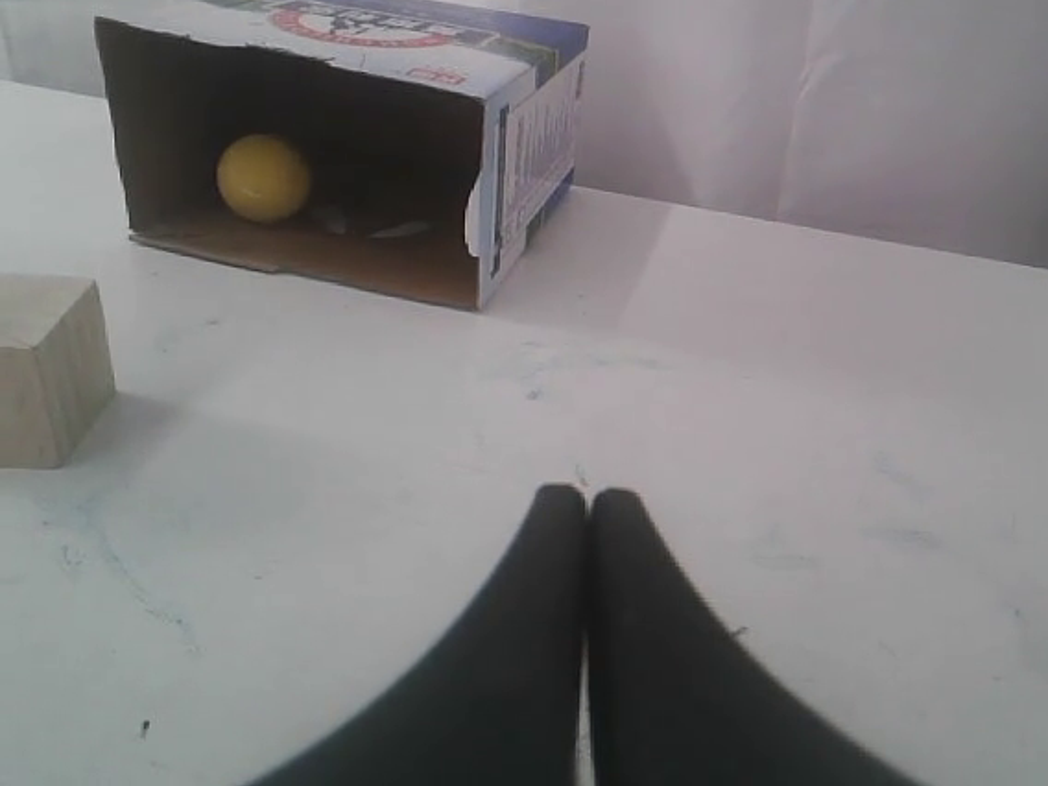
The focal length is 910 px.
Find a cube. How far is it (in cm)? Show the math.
Pixel: (47, 369)
Edges: (57, 275), (57, 465)
Size in pixels = 465 - 275 = 190 px
Physical size: about 8.4 cm
Depth = focal length * physical size / size in pixels = 910 * 8.4 / 190 = 40.2 cm
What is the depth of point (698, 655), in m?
0.08
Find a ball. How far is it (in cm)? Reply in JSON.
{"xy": [264, 178], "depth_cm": 61.9}
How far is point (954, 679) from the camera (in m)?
0.34
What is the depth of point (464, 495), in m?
0.41
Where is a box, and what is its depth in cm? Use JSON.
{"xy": [526, 144], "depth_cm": 58.1}
